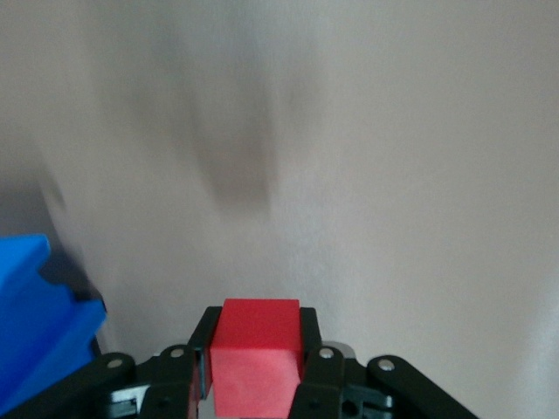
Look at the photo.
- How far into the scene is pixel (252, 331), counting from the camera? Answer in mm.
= 135
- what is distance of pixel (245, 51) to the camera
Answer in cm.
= 22.3
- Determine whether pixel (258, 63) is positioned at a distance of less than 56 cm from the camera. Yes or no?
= yes
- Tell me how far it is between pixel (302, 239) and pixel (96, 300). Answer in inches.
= 6.9
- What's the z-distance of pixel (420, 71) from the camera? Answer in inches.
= 9.0
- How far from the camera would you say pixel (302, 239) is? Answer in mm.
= 270
